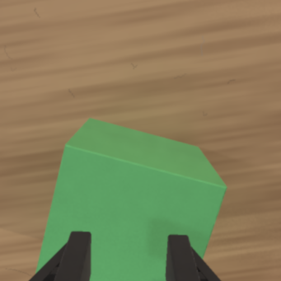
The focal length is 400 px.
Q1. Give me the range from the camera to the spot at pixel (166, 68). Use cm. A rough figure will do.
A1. 18 cm

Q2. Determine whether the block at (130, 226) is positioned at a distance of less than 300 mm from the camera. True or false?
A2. true

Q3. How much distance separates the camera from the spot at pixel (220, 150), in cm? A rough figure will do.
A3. 18 cm

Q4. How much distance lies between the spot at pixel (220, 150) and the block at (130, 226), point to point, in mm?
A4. 74 mm

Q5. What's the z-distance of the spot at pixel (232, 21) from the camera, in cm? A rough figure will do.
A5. 17 cm

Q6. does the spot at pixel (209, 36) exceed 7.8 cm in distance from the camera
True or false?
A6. true

